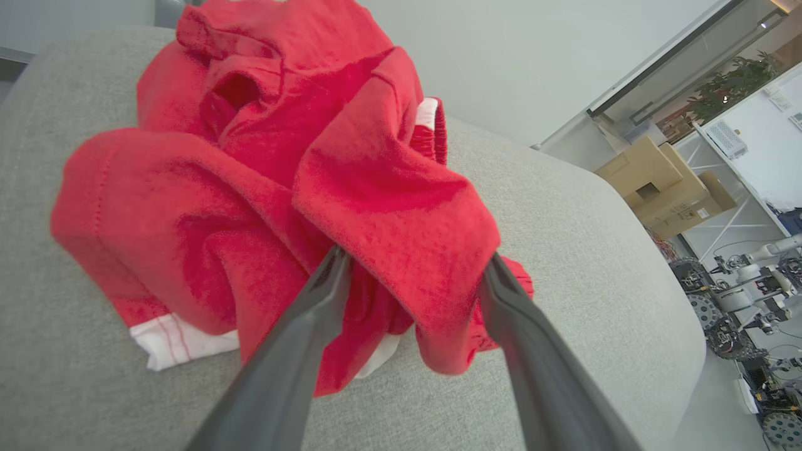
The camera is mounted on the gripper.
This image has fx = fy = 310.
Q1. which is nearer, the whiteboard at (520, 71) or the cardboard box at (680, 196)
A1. whiteboard

